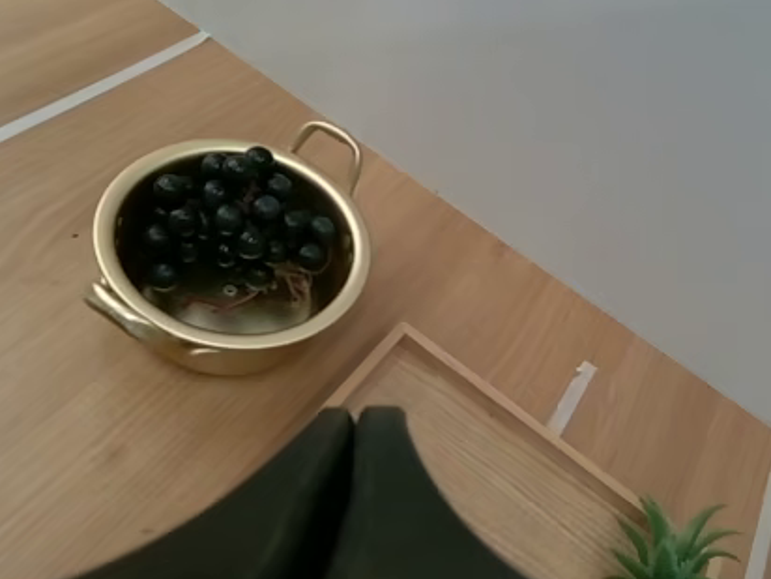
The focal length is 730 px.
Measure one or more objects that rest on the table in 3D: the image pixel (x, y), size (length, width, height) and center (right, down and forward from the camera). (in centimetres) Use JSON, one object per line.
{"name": "gold metal pot", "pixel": [255, 340], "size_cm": [16.2, 15.7, 9.0], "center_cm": [-9.6, -1.6, 47.2]}

